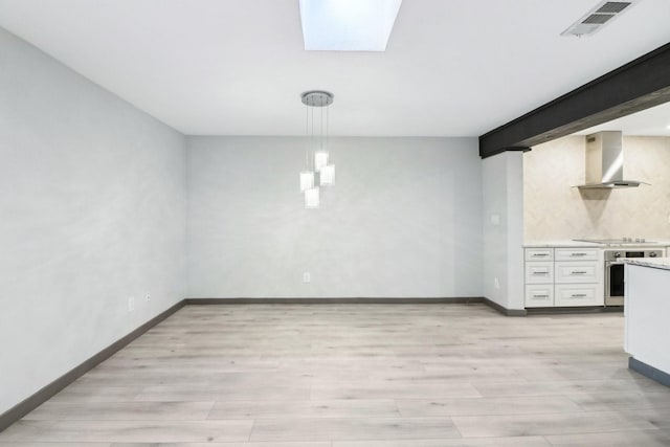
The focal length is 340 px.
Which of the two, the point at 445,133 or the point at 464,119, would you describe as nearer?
the point at 464,119

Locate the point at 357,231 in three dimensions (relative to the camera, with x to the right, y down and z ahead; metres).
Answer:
(0.33, 0.12, 4.99)

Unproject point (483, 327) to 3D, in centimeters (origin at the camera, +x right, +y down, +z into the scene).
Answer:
(174, 122, 397)

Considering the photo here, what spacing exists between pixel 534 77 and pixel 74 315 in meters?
4.19

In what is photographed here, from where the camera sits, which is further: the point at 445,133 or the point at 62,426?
the point at 445,133

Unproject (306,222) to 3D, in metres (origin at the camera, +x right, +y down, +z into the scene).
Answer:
(-0.42, -0.02, 4.97)

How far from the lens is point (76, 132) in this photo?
8.96 ft

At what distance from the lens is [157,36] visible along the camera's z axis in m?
2.14

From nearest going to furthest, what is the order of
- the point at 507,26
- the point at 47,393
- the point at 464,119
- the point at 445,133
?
the point at 507,26 → the point at 47,393 → the point at 464,119 → the point at 445,133

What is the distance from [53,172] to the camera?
2484 mm

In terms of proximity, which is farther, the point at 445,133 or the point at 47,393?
the point at 445,133

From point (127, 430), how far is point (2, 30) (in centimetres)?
257

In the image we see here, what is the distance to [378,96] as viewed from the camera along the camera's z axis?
3250 mm

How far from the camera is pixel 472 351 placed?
3271 mm

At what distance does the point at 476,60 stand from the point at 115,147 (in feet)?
10.8

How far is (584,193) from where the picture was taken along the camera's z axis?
502cm

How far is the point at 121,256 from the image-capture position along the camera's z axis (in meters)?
3.38

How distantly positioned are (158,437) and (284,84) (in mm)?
2717

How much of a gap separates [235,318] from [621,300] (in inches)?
199

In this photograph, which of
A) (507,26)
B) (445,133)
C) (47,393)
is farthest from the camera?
(445,133)

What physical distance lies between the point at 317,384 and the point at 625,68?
132 inches

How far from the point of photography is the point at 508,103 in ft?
11.3

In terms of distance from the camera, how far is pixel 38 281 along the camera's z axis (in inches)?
92.1
